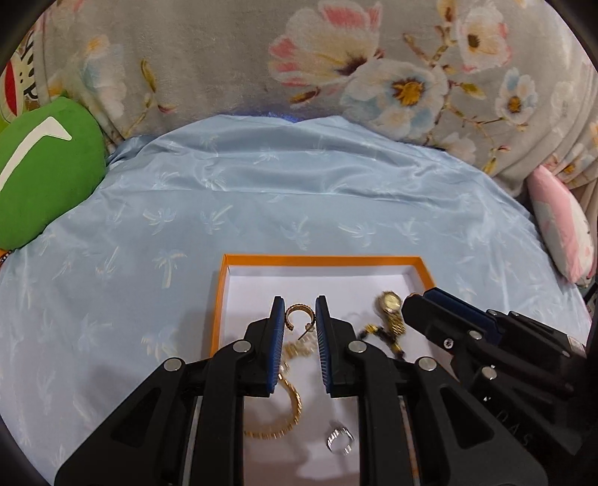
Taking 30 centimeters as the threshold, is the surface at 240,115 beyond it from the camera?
Yes

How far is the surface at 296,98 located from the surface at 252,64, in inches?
~4.1 inches

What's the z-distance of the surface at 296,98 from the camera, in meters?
~0.355 meters

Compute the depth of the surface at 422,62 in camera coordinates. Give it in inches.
~10.7 inches

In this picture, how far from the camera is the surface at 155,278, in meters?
~0.205 meters

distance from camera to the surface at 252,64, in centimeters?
~29.0 centimeters

